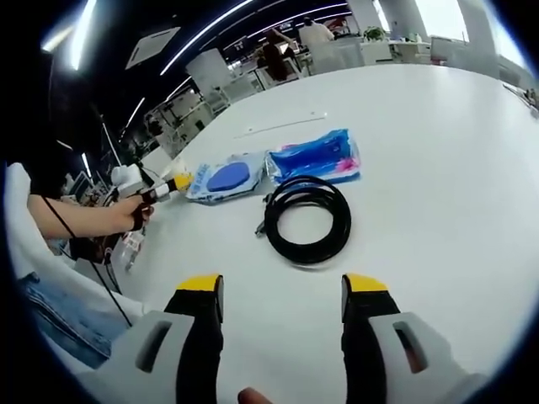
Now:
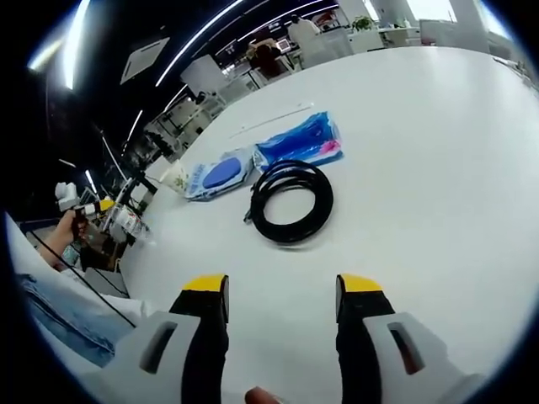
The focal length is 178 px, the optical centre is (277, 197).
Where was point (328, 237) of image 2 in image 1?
[344, 260]
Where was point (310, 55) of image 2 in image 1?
[319, 59]
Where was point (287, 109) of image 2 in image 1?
[299, 116]
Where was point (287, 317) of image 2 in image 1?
[302, 335]
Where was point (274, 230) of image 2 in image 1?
[291, 249]
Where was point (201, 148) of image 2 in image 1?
[204, 146]
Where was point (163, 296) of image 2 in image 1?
[161, 301]
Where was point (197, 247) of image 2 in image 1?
[201, 255]
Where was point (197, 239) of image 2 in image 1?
[200, 245]
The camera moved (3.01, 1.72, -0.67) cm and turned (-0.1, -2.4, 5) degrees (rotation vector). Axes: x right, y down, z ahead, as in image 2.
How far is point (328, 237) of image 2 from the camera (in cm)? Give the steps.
Match in image 1: (344, 260)
Lens distortion: too large to triangulate
Depth ≈ 16.3 cm
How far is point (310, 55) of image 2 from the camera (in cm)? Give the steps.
Match in image 1: (319, 59)
Lens distortion: too large to triangulate
Depth ≈ 114.6 cm
